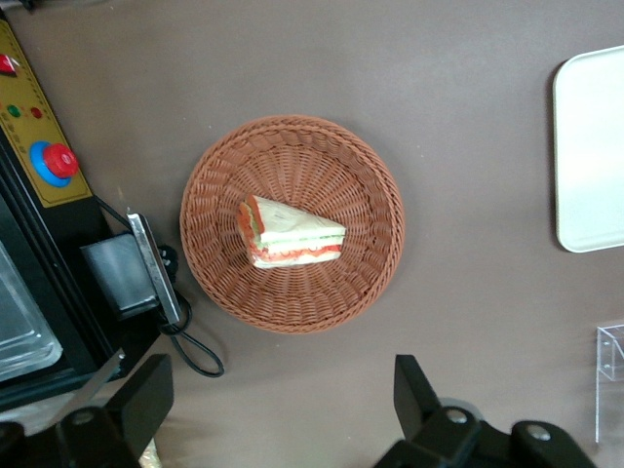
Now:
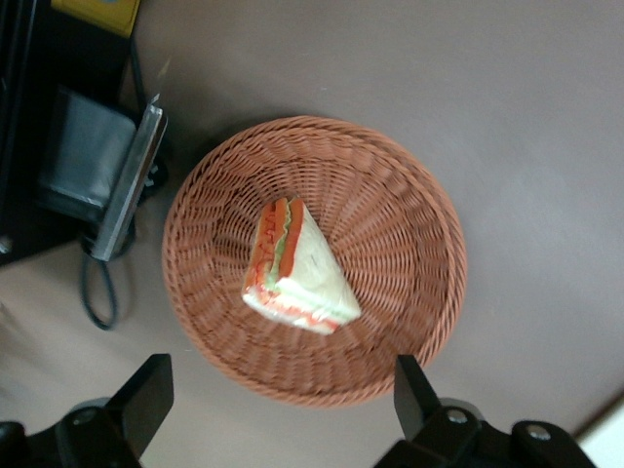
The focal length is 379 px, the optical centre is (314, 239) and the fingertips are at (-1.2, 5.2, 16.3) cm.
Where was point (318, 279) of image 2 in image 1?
[289, 224]
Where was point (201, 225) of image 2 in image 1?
[214, 260]
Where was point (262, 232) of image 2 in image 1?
[243, 229]
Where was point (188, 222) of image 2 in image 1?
[205, 263]
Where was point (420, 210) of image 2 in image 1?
[315, 138]
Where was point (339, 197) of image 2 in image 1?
[270, 174]
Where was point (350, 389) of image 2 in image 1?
[378, 275]
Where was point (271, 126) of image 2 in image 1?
[196, 169]
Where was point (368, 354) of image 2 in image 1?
[373, 247]
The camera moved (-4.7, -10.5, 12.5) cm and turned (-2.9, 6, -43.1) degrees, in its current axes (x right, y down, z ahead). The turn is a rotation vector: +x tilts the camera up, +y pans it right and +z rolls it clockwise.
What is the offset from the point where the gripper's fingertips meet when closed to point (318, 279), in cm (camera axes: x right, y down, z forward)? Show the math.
Match in image 1: (289, 224)
Lens distortion: small
With the camera's turn undone = (289, 224) rotated by (2.9, -6, 43.1) degrees = (277, 179)
Disparity in y = 179 − 279 = -100 px
Pixels from centre = 179 − 239 = -60 px
Depth = (focal length × move down − pixels from centre × move ahead) / disparity = (379 × (-10.5) − (-60) × 12.5) / (-100) = (-3979.5 − (-750)) / (-100) = -3229.5 / (-100) = 32.3 cm
Right of the camera = (x − centre x) × depth / focal length = (318 − 314) × 32.3 / 379 = 0.3 cm
Down from the camera = (y − centre y) × depth / focal length = (279 − 239) × 32.3 / 379 = 3.4 cm
From the fingertips = (right, down, depth) − fingertips = (0.3, 3.4, 32.3) − (-1.2, 5.2, 16.3) = (1.5, -1.8, 16.0) cm
If I closed now, would that point be between the fingertips? no
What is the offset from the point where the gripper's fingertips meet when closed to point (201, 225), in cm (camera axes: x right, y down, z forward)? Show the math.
Match in image 1: (214, 260)
Lens distortion: small
With the camera's turn undone = (214, 260) rotated by (2.9, -6, 43.1) degrees = (194, 152)
Disparity in y = 152 − 225 = -73 px
Pixels from centre = 152 − 239 = -87 px
Depth = (focal length × move down − pixels from centre × move ahead) / disparity = (379 × (-10.5) − (-87) × 12.5) / (-73) = (-3979.5 − (-1087.5)) / (-73) = -2892 / (-73) = 39.6 cm
Right of the camera = (x − centre x) × depth / focal length = (201 − 314) × 39.6 / 379 = -11.8 cm
Down from the camera = (y − centre y) × depth / focal length = (225 − 239) × 39.6 / 379 = -1.5 cm
From the fingertips = (right, down, depth) − fingertips = (-11.8, -1.5, 39.6) − (-1.2, 5.2, 16.3) = (-10.6, -6.7, 23.3) cm
If I closed now, would that point be between the fingertips? no
